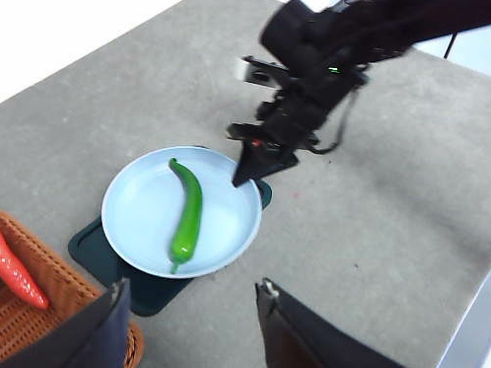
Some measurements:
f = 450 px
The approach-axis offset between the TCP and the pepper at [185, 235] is 15.9 in.
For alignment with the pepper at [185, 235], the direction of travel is left.
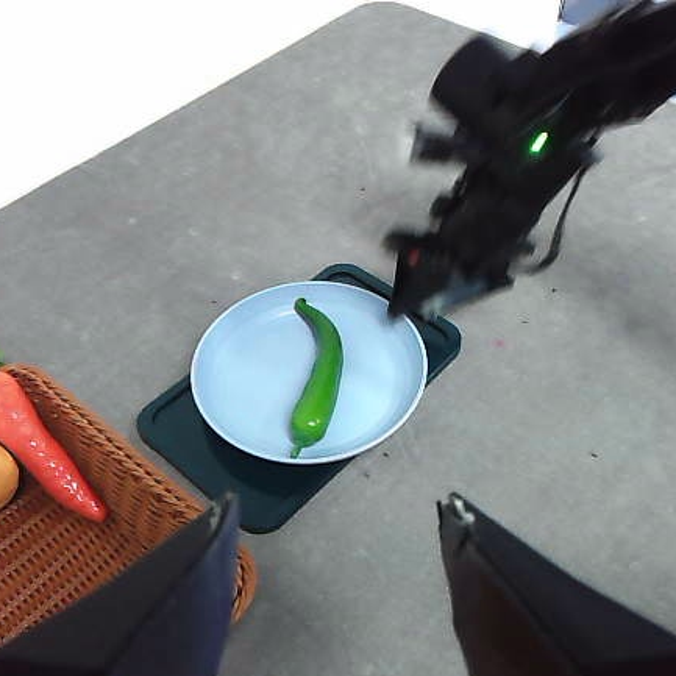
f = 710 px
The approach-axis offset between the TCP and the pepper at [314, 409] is 16.2 in.
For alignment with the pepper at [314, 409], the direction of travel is left.
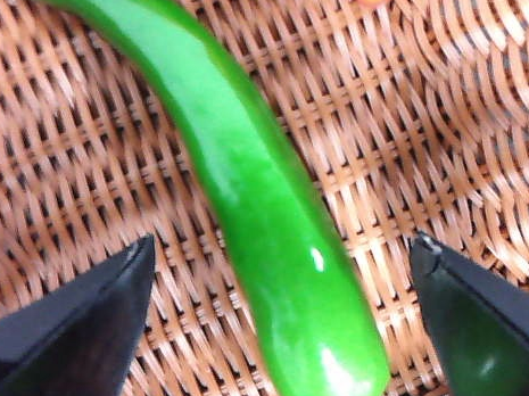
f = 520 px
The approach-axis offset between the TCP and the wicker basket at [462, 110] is 1.2 in.
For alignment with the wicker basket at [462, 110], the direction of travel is right.
